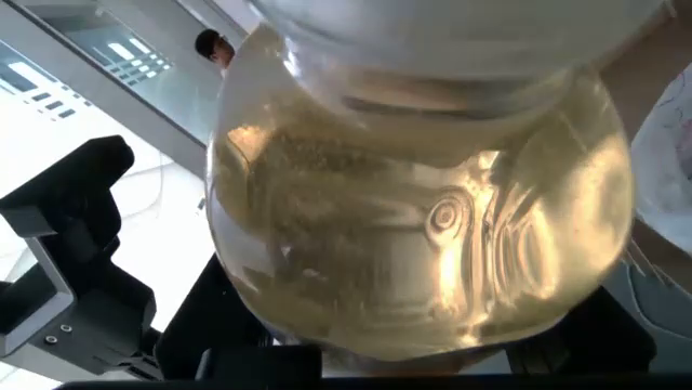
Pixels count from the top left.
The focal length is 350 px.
What's the depth of the spot at pixel (101, 283) in this frame? (Unit: centimetres)
Answer: 25.7
How far away does the spot at pixel (87, 192) sit from the point where this was shot? (Unit: centimetres)
Answer: 22.4
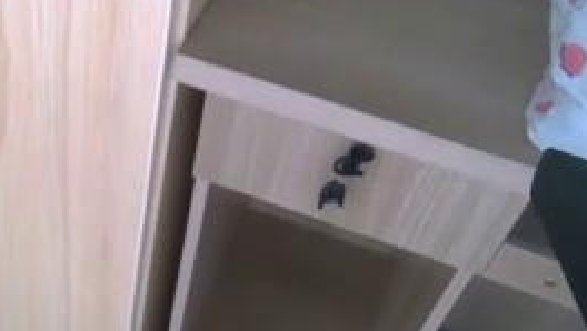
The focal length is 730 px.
What's the depth of the spot at pixel (325, 196) in this frame? (Unit: centimetres)
Answer: 62.4
How far away does the spot at pixel (585, 81) sit from the point where this was shot? (Unit: centimetres)
Answer: 57.1
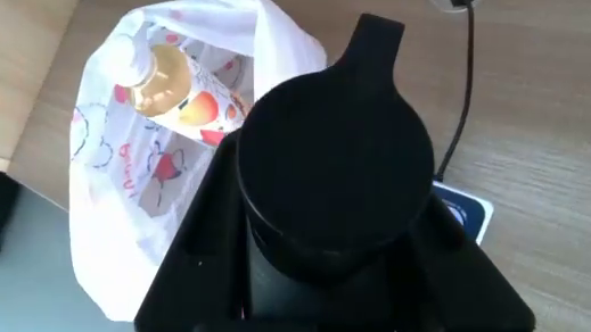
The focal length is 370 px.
What's the depth of the spot at pixel (232, 11) in this frame? (Unit: centimetres)
Answer: 38.2
How far away does the spot at pixel (301, 58) sit from the point where this was shot? (Unit: centimetres)
Answer: 38.0
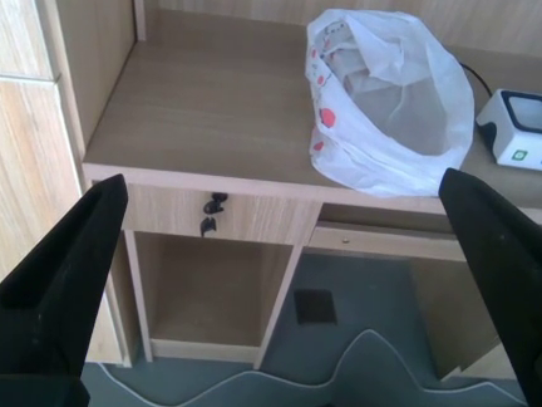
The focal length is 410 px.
What's the depth of the spot at pixel (197, 222) in this frame? (Unit: centimetres)
Answer: 56.9
How far away does the spot at pixel (405, 352) sit from the point where this was shot? (Unit: centimetres)
Answer: 108.0
